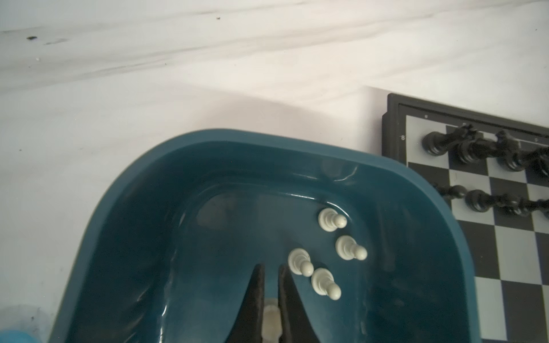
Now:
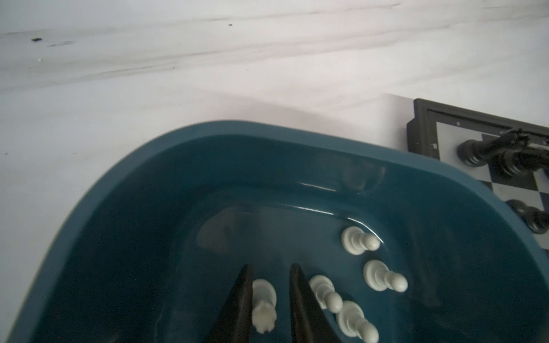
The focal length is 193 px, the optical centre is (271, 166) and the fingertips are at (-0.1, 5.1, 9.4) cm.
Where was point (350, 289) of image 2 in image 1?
[323, 259]
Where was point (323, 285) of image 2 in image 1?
[300, 255]
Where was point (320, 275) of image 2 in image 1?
[299, 248]
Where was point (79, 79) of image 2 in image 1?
[77, 77]
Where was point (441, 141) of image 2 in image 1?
[409, 133]
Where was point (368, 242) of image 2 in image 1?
[337, 221]
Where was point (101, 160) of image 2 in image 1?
[105, 154]
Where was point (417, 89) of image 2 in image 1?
[395, 81]
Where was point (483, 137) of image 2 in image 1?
[447, 129]
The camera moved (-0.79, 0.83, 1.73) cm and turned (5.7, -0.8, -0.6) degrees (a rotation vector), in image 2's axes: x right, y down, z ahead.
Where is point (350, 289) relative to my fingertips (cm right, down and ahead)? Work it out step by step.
Match in image 1: (323, 259)
Lens distortion: small
Corrected for the turn = (323, 259) rotated by (-5.7, 0.8, 0.6) degrees = (328, 285)
Shift in x = 328 - 350 = -22 px
Pixels from centre = 328 - 271 = 57 px
Depth = (focal length * move right - pixels from centre * move ahead) / shift = (193 * (-0.79) - 57 * 1.73) / (-22) = (-152.47 - 98.61) / (-22) = -251.08 / (-22) = 11.4 cm
Right of the camera ~ 4.7 cm
Down from the camera ~ 6.8 cm
From the fingertips = (right, down, depth) - fingertips = (4.7, 6.8, 11.4) - (-0.1, 5.1, 9.4) = (4.8, 1.7, 2.0) cm
Between the fingers? no
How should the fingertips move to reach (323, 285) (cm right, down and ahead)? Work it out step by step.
Match in image 1: (300, 255)
Lens distortion: small
Corrected for the turn = (300, 255) rotated by (-5.7, 0.8, 0.6) degrees = (303, 280)
Shift in x = 303 - 323 = -20 px
Pixels from centre = 303 - 271 = 32 px
Depth = (focal length * move right - pixels from centre * move ahead) / shift = (193 * (-0.79) - 32 * 1.73) / (-20) = (-152.47 - 55.36) / (-20) = -207.83 / (-20) = 10.4 cm
Right of the camera ~ 2.8 cm
Down from the camera ~ 6.0 cm
From the fingertips = (right, down, depth) - fingertips = (2.8, 6.0, 10.4) - (-0.1, 5.1, 9.4) = (2.9, 0.9, 1.0) cm
Between the fingers? maybe
